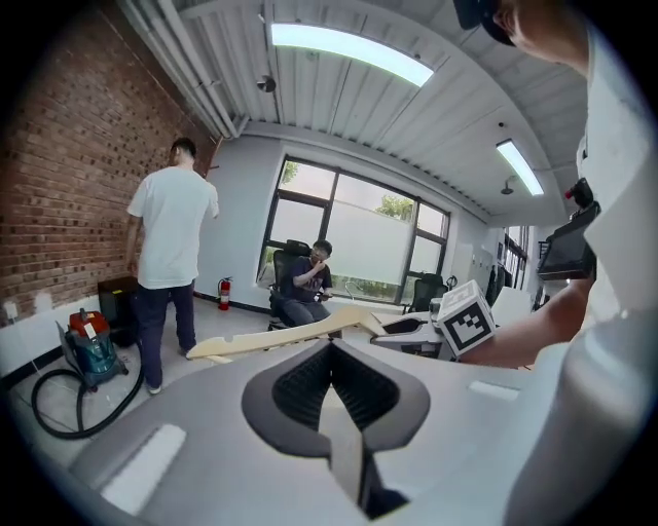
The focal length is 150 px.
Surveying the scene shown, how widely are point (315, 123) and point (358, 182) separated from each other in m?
1.20

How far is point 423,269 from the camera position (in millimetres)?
2928

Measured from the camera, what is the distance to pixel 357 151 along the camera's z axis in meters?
2.08

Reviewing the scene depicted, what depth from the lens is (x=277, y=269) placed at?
1.47m

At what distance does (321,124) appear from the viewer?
1.82m

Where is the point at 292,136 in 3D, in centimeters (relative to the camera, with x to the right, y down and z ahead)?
(-53.2, -189.7, 190.7)

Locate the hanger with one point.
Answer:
[277,334]

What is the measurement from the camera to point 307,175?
2.41m

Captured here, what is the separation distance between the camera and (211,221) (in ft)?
6.44

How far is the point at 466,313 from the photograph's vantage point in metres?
0.15

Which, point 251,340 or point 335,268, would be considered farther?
point 335,268

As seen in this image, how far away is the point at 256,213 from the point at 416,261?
3.02 metres

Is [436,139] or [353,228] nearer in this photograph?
[436,139]

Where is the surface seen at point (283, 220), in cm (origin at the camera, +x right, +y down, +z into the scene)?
(-73.1, -69.2, 242.2)

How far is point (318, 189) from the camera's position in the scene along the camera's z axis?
8.080 ft

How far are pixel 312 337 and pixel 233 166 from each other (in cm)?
273.2

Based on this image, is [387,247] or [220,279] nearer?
[220,279]

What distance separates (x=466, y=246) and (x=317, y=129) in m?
3.32
